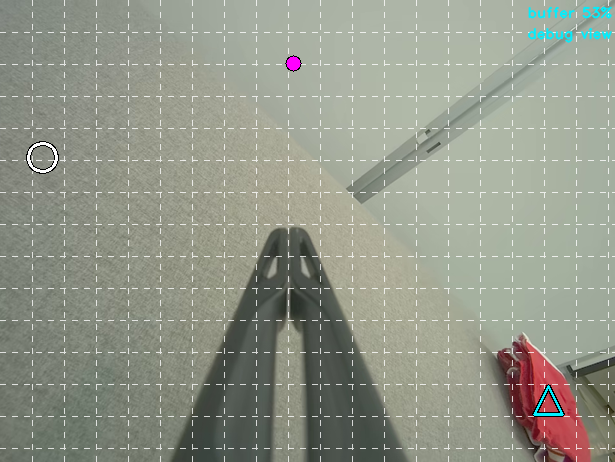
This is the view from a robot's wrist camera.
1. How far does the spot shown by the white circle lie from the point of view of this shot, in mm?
About 152 mm.
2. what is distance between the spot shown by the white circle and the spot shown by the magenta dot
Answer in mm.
About 562 mm.
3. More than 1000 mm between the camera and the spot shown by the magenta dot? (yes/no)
No.
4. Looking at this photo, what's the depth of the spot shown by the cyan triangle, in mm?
About 447 mm.
